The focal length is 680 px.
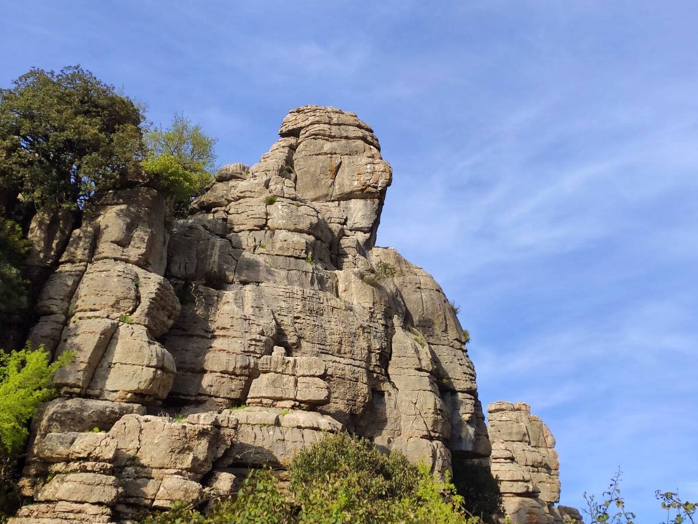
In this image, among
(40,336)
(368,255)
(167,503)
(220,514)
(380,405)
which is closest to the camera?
(220,514)

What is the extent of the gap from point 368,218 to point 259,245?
43.3 feet

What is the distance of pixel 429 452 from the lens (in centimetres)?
3274

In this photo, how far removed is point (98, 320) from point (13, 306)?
3.37 metres

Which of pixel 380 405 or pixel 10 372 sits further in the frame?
pixel 380 405

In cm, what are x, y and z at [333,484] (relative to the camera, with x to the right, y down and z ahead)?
(-41, 587, 1784)

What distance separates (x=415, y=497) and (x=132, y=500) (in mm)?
9722

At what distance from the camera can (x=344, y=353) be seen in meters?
33.2

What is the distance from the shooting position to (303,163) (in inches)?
2012

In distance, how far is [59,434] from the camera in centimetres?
2316

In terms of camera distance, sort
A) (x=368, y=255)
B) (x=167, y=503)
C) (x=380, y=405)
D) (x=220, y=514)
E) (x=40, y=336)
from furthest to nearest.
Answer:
(x=368, y=255)
(x=380, y=405)
(x=40, y=336)
(x=167, y=503)
(x=220, y=514)

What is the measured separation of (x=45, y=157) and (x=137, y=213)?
5.20 meters

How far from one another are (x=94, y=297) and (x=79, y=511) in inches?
368

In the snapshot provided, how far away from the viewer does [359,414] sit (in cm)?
3232

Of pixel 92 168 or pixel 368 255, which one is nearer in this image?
pixel 92 168

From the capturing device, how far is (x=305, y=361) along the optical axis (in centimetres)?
3101

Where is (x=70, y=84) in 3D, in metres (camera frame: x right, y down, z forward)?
(-13.71, -8.74, 33.27)

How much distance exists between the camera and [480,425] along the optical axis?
41608mm

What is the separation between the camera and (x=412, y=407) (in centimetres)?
3452

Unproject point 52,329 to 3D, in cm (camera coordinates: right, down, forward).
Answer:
(-1192, 272, 2711)

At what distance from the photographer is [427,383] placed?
35.6 metres

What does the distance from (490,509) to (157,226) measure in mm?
24691
